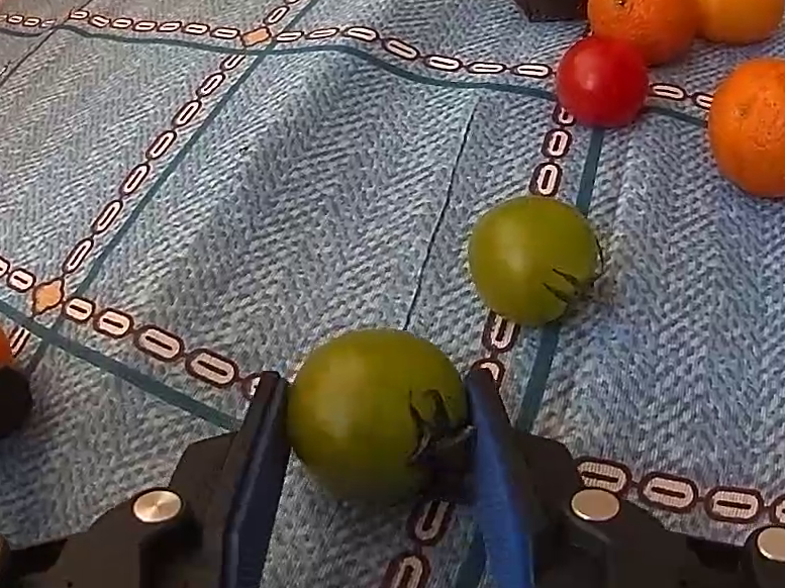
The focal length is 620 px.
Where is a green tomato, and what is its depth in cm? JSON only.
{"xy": [373, 399], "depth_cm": 10.4}
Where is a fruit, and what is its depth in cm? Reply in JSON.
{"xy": [772, 120], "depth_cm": 13.4}
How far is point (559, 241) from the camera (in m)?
0.128
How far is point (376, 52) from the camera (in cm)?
21.1
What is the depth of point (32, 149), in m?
0.212
